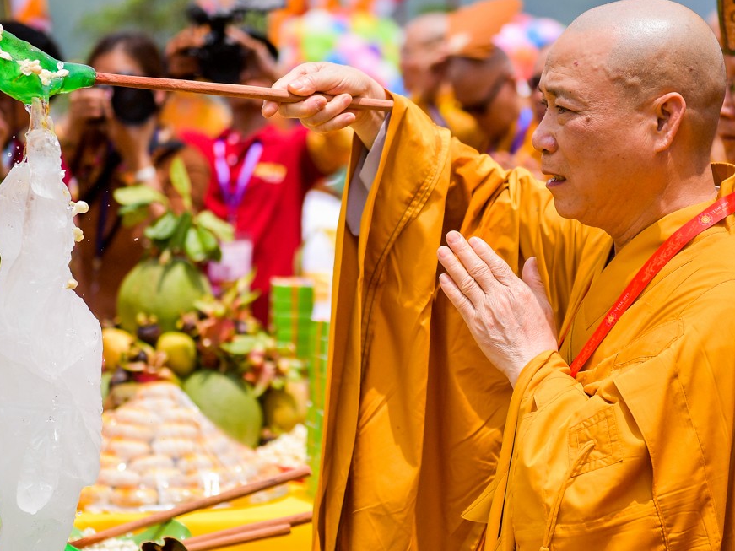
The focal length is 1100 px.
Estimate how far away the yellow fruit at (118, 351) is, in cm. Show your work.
Endpoints: (111, 326), (111, 370)
Real span: about 11.1 cm
Span in the image = 370 - 326 = 44 px
Depth = focal length * real span / span in the image = 1100 * 11.1 / 44 = 277.5 cm
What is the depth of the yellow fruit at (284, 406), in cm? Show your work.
Endpoints: (288, 381), (288, 431)
Real span: about 13.8 cm
Span in the image = 431 - 381 = 50 px
Depth = focal length * real span / span in the image = 1100 * 13.8 / 50 = 303.6 cm
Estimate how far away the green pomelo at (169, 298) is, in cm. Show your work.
Endpoints: (117, 294), (210, 294)
Real span: about 25.0 cm
Span in the image = 210 - 117 = 93 px
Depth = focal length * real span / span in the image = 1100 * 25.0 / 93 = 295.7 cm
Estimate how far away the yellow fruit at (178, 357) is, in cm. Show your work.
Endpoints: (180, 331), (180, 377)
Real span: about 12.1 cm
Span in the image = 377 - 331 = 46 px
Depth = focal length * real span / span in the image = 1100 * 12.1 / 46 = 289.3 cm
